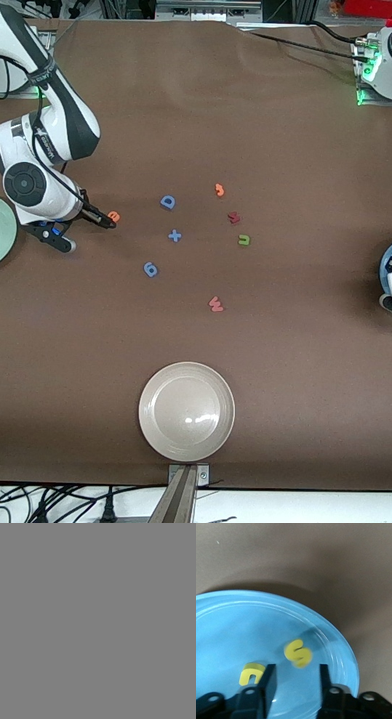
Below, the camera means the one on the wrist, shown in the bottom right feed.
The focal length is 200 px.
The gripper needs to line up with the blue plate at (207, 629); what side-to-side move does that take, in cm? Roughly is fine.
left: 8

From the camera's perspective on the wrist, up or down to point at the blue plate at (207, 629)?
up

